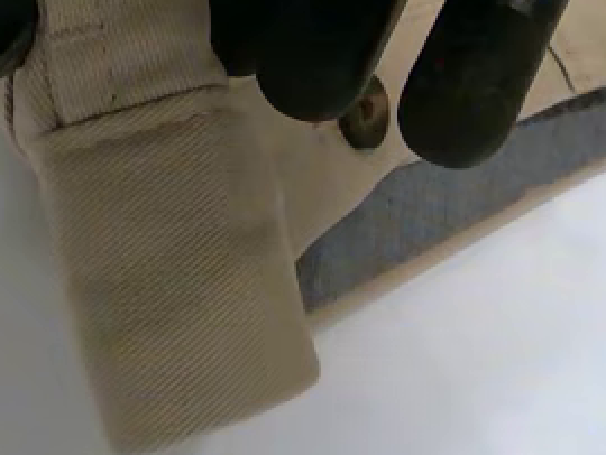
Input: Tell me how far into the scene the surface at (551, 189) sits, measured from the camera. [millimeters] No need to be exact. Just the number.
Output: 261
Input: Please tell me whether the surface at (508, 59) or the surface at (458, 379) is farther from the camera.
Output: surface at (458, 379)
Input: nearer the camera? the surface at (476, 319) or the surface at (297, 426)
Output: surface at (297, 426)
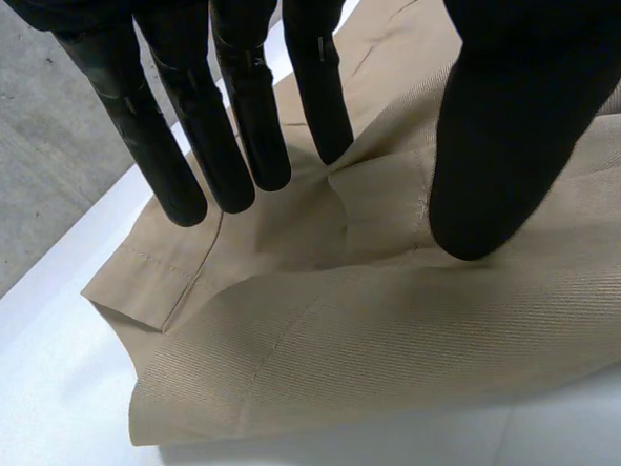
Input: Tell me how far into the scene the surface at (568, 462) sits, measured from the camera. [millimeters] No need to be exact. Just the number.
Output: 94
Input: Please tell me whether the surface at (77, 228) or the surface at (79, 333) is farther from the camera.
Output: surface at (77, 228)
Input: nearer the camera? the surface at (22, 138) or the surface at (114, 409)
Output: surface at (114, 409)
